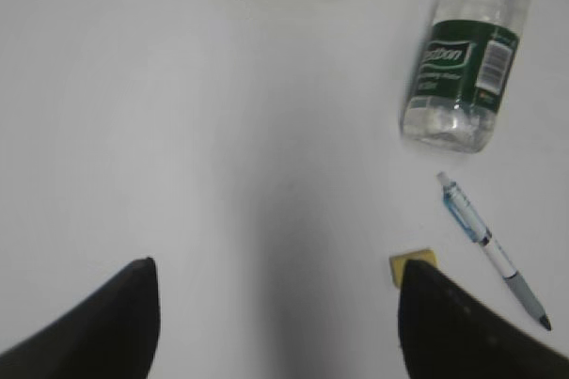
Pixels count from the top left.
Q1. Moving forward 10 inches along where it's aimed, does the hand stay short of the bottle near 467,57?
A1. No

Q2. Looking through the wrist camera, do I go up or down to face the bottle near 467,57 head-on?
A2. up

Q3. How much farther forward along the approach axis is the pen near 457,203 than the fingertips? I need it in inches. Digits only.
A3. 8.6

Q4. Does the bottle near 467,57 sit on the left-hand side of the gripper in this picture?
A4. No

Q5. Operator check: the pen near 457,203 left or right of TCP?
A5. right

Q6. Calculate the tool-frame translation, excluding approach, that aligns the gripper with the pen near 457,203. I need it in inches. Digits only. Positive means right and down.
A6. 5.4, 2.9

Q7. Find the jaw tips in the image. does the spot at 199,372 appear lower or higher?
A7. Lower

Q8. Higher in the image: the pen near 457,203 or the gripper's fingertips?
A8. The pen near 457,203

